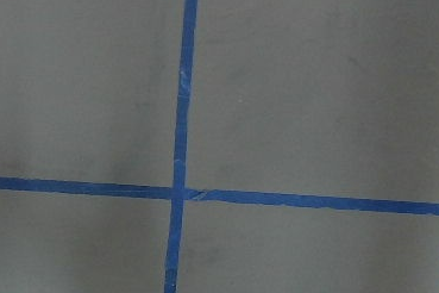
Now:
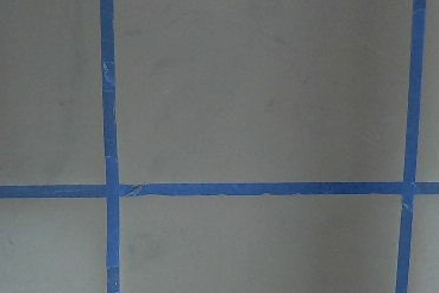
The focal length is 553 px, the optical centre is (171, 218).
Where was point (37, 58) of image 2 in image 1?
[116, 60]
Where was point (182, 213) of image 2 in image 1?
[243, 221]
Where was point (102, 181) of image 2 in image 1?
[169, 184]
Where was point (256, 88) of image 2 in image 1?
[325, 104]
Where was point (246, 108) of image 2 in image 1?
[314, 123]
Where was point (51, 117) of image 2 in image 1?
[125, 118]
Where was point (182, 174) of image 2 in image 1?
[247, 182]
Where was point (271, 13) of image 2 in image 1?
[346, 33]
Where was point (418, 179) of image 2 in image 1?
out of view
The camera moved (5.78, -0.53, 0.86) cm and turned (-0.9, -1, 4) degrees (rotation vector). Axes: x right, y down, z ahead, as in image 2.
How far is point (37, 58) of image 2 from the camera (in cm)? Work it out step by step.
In image 1: (116, 60)
Lens distortion: small
Corrected for the turn = (116, 60) rotated by (0.9, 1, -4) degrees = (114, 55)
Shift in x = 114 - 37 = 77 px
Pixels from centre = 114 - 171 = -57 px
Depth = (focal length * move right - pixels from centre * move ahead) / shift = (553 * 5.78 - (-57) * 0.86) / 77 = (3196.34 - (-49.02)) / 77 = 3245.36 / 77 = 42.1 cm
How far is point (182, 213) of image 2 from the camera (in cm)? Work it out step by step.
In image 1: (243, 221)
Lens distortion: small
Corrected for the turn = (243, 221) rotated by (0.9, 1, -4) degrees = (253, 207)
Shift in x = 253 - 182 = 71 px
Pixels from centre = 253 - 171 = 82 px
Depth = (focal length * move right - pixels from centre * move ahead) / shift = (553 * 5.78 - 82 * 0.86) / 71 = (3196.34 - 70.52) / 71 = 3125.82 / 71 = 44.0 cm
